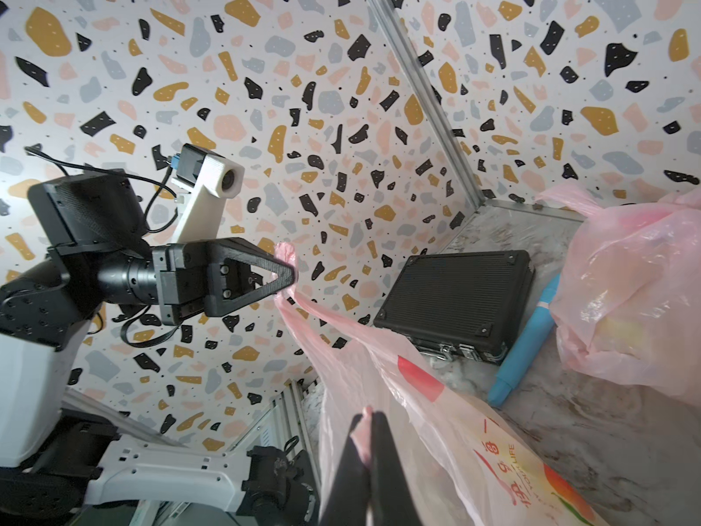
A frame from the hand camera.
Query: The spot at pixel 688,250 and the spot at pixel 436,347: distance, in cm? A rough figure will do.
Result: I'd say 37 centimeters.
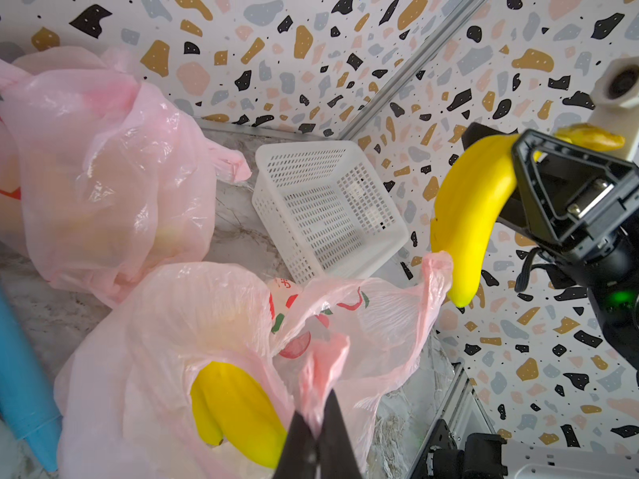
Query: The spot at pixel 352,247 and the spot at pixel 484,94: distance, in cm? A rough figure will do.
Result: I'd say 46 centimeters.
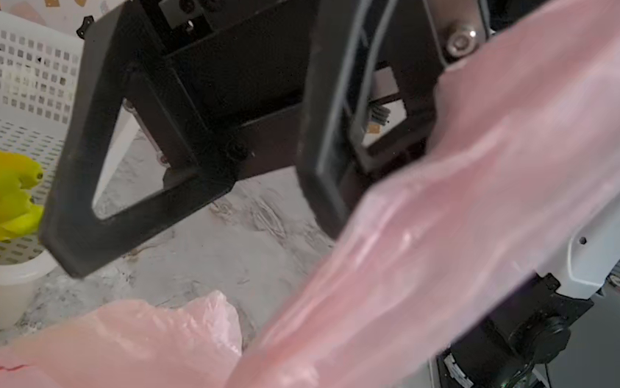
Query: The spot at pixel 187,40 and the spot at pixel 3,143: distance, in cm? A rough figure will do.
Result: I'd say 47 centimeters.
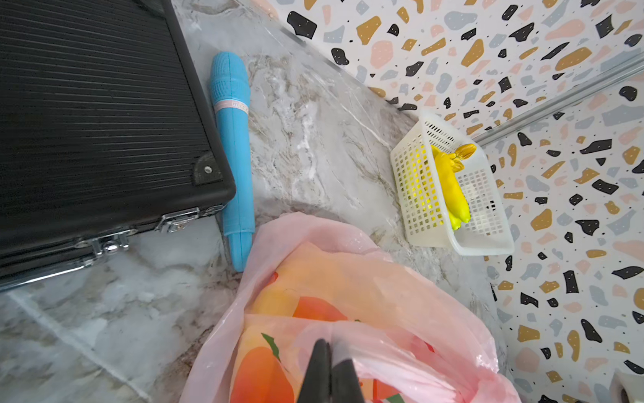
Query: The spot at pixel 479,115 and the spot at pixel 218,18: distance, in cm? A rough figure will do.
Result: I'd say 71 centimeters.
